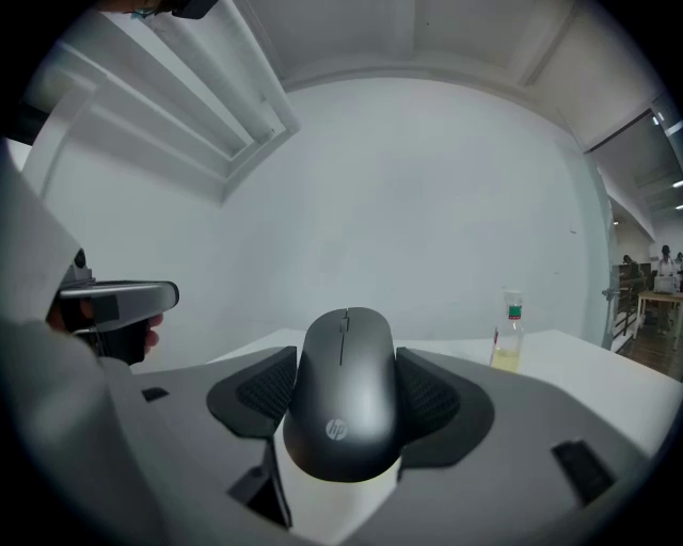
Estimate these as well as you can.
**I'd like the distance from the camera to the surface at (292, 148). (Unit: metres)**
Approx. 0.732 metres

**How long would a straight line from the surface at (329, 219) to the computer mouse near (345, 411) be, in metres?**
Approx. 0.716 metres

**hey which is further back, the surface at (332, 125) or the computer mouse near (345, 411)**
The surface at (332, 125)

**Checking: how far is the surface at (347, 304) from my camera right now, in metres?**
Approx. 0.696 metres

**Any idea how far the surface at (292, 148) is from the surface at (208, 233), in metres?**
Approx. 0.670 metres

**So how far is the surface at (254, 289) from the surface at (347, 304), in metres?**
Approx. 0.497 metres

**Range to the surface at (329, 219), in metres?**
Approx. 0.706 metres

**What's the distance from my viewpoint to the surface at (203, 260), in metres?**
Approx. 0.735 metres

